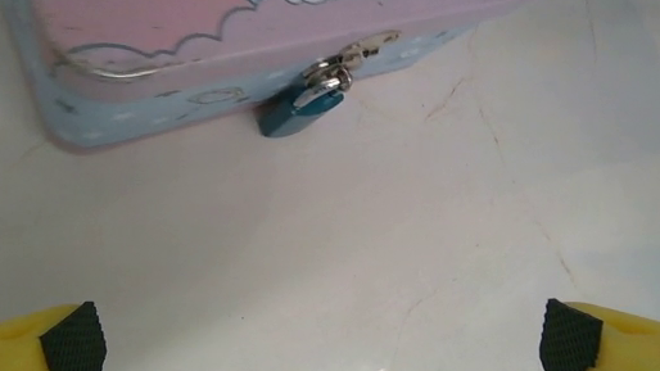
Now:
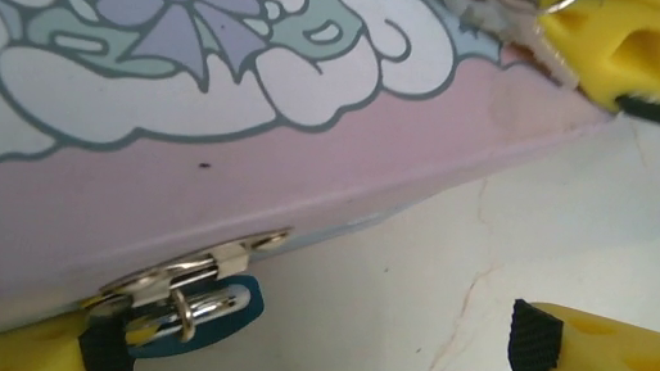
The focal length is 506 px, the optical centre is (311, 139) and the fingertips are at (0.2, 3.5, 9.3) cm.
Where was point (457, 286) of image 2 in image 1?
[449, 81]
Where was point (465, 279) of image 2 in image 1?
[455, 78]
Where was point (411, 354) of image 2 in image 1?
[419, 106]
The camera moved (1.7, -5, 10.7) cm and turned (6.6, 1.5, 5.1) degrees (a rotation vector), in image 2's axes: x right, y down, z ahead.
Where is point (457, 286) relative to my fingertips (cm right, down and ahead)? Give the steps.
Match in image 1: (449, 81)
Lens distortion: small
Without the rotation = (449, 81) rotated by (-6.6, -1.5, -5.1) degrees = (431, 128)
Parallax in y = 128 - 286 = -158 px
Pixels from centre = 128 - 139 = -11 px
Depth = (focal length * move down - pixels from centre * move ahead) / parallax = (506 * (-5) - (-11) * 10.7) / (-158) = (-2530 - (-117.7)) / (-158) = -2412.3 / (-158) = 15.3 cm
Right of the camera = (x - centre x) * depth / focal length = (457 - 311) * 15.3 / 506 = 4.4 cm
Down from the camera = (y - centre y) * depth / focal length = (286 - 139) * 15.3 / 506 = 4.4 cm
Offset = (right, down, depth) - fingertips = (4.4, 4.4, 15.3) - (0.2, 3.5, 9.3) = (4.2, 0.9, 6.0) cm
Between the fingers? no
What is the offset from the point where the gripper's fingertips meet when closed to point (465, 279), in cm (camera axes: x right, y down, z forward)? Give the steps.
Match in image 1: (455, 78)
Lens distortion: small
Without the rotation = (455, 78) rotated by (-6.6, -1.5, -5.1) degrees = (436, 125)
Parallax in y = 125 - 279 = -154 px
Pixels from centre = 125 - 139 = -14 px
Depth = (focal length * move down - pixels from centre * move ahead) / parallax = (506 * (-5) - (-14) * 10.7) / (-154) = (-2530 - (-149.8)) / (-154) = -2380.2 / (-154) = 15.5 cm
Right of the camera = (x - centre x) * depth / focal length = (465 - 311) * 15.5 / 506 = 4.7 cm
Down from the camera = (y - centre y) * depth / focal length = (279 - 139) * 15.5 / 506 = 4.3 cm
Offset = (right, down, depth) - fingertips = (4.7, 4.3, 15.5) - (0.2, 3.5, 9.3) = (4.5, 0.8, 6.2) cm
Between the fingers? no
